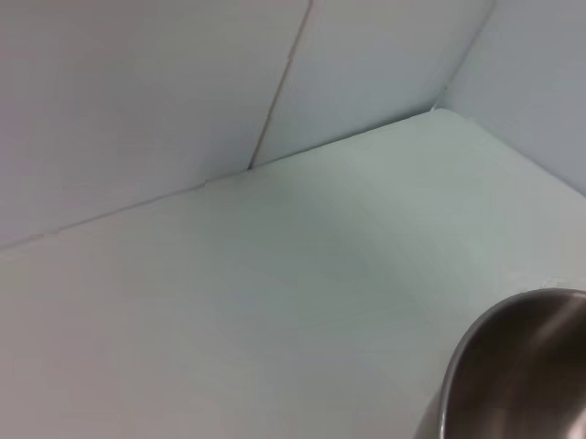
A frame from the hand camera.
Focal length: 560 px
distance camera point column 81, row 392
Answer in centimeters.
29.2
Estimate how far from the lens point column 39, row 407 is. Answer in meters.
0.279
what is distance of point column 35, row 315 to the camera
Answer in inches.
12.4
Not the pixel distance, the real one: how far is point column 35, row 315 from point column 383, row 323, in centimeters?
23.2
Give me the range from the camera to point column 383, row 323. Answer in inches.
16.1
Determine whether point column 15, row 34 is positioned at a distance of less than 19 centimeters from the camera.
No
